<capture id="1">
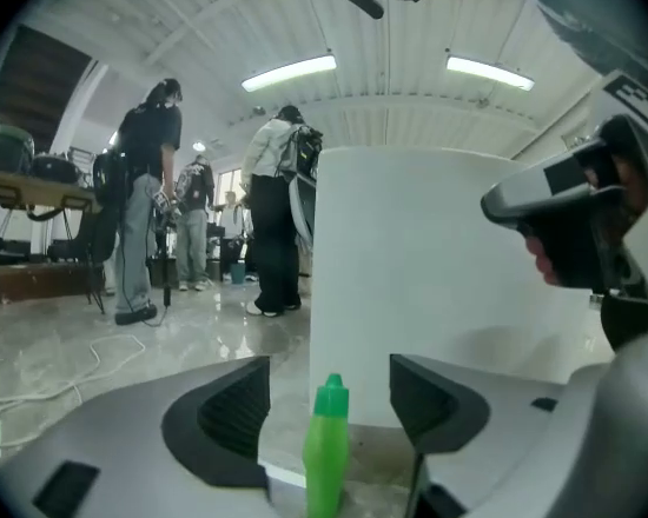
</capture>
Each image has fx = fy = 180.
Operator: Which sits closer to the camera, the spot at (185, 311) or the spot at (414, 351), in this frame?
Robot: Going with the spot at (414, 351).
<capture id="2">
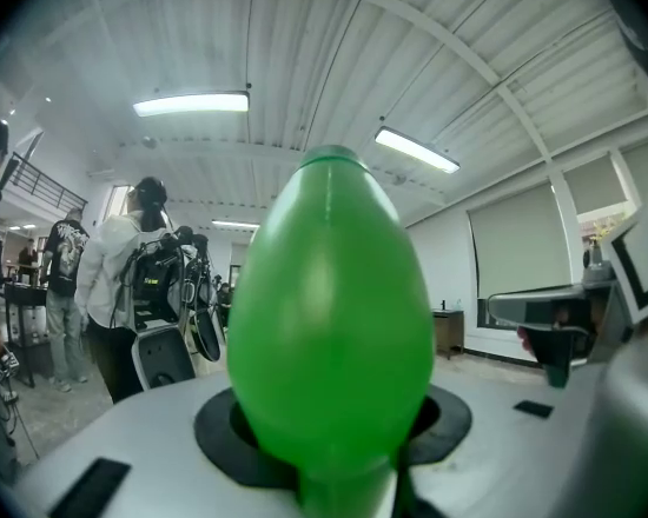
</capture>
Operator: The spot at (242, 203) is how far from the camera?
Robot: Roughly 3793 mm from the viewpoint.
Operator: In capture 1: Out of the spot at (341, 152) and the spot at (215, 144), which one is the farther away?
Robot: That would be the spot at (215, 144).
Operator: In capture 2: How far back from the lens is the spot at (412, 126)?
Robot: Maybe 1717 mm.
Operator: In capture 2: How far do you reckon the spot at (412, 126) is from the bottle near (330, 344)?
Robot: 2549 mm or so.
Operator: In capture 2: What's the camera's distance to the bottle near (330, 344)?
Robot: Close to 45 mm.
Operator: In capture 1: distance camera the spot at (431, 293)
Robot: Estimated at 275 mm.
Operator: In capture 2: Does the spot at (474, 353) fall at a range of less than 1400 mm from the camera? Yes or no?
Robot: No
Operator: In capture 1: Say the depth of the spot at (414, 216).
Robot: Its depth is about 284 mm.
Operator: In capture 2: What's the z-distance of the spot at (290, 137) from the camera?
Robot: The spot at (290, 137) sits about 2067 mm away.
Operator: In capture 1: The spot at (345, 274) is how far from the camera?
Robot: The camera is 313 mm from the spot at (345, 274).
